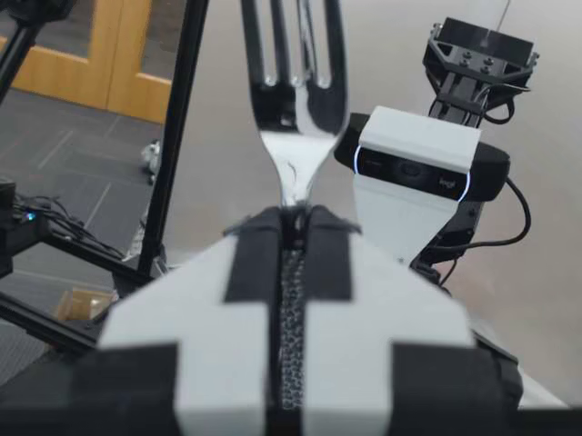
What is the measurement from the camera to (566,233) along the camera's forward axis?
2.593 ft

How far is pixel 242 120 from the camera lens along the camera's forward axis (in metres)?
0.748

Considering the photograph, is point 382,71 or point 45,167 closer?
point 382,71

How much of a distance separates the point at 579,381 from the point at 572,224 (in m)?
0.235

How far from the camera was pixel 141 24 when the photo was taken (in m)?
3.383

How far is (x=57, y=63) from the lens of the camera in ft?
11.135

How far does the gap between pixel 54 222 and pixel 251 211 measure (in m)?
0.305

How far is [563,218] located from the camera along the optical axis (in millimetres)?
788

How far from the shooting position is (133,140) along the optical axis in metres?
3.313

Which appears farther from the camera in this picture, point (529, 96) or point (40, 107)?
point (40, 107)

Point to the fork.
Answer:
(293,91)

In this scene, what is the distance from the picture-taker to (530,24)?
73.9 centimetres

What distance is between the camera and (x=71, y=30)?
3.776 m

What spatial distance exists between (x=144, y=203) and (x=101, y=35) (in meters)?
1.310

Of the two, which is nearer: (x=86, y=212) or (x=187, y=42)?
(x=187, y=42)

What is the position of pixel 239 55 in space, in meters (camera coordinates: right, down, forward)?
(-0.060, -0.210, 0.711)

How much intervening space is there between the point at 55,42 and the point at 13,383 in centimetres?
344.7

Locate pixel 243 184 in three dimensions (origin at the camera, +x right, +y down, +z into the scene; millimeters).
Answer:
(-61, -57, 795)
